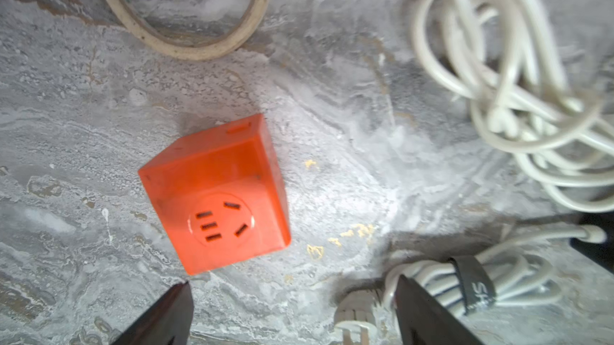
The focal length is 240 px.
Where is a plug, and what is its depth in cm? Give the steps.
Location: (355, 319)
Edge pixels: (333, 323), (376, 327)
Apparent size = sqrt((376 - 333)^2 + (327 - 323)^2) = 43 px
Physical size ≈ 3.3 cm
Distance from the camera = focal length * physical size / apparent size = 240 * 3.3 / 43 = 18.4 cm
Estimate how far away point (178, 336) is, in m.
0.08
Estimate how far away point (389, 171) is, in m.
0.18
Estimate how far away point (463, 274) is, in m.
0.18
